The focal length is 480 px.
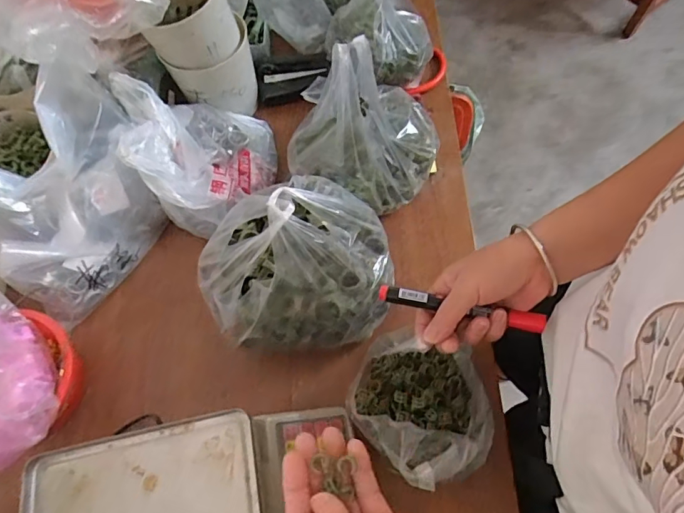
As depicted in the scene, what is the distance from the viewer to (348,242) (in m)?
0.480

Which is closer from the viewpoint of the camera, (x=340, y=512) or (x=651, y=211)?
(x=651, y=211)

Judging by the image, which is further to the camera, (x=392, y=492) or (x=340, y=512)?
(x=392, y=492)

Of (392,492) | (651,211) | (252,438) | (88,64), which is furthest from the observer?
(88,64)

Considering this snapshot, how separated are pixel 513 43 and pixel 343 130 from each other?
4.671ft

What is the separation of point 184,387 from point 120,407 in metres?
0.072

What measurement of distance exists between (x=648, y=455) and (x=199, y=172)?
514 mm

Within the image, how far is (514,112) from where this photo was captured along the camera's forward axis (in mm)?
1515

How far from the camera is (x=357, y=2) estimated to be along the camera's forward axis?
614mm

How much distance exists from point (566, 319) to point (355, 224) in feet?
0.699

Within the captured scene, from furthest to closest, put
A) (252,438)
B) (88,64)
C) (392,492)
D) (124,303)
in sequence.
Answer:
(124,303)
(88,64)
(392,492)
(252,438)

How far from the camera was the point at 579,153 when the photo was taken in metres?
1.419

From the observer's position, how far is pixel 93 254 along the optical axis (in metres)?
0.572

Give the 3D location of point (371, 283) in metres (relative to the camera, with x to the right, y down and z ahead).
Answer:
(0.030, 0.028, 0.488)

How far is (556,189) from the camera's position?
1424 mm

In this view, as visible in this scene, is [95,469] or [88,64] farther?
[88,64]

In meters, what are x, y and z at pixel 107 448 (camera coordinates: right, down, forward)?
(-0.201, 0.164, 0.412)

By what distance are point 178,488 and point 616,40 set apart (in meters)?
1.803

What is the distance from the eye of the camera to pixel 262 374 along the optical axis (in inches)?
21.60

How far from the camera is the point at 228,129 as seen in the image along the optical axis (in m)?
0.616

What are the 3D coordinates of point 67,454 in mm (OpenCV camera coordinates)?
(-237, 171, 416)

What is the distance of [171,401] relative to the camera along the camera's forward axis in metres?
0.535

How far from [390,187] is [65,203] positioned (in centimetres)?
38.0
